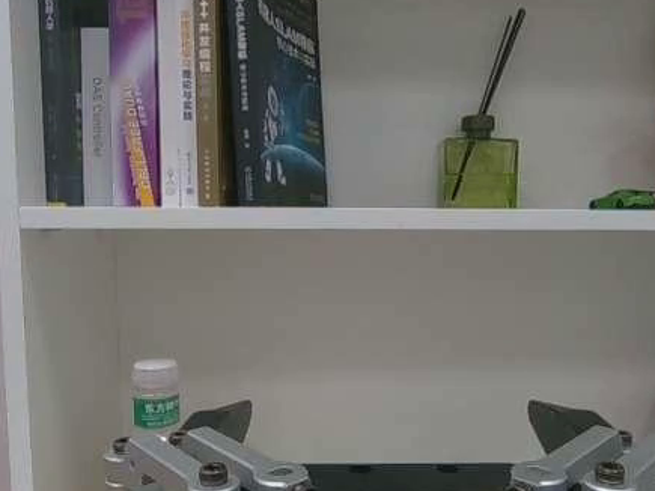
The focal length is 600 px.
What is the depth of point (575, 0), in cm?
74.4
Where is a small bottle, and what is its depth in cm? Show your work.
Position in the image: (481, 163)
Edges: (441, 161), (518, 161)
Apparent span = 518 - 441 = 77 px
Physical span ≈ 9.3 cm
Distance = focal length · physical span / apparent span = 600 · 9.3 / 77 = 72.5 cm
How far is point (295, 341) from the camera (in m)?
0.758
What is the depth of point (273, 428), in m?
0.766
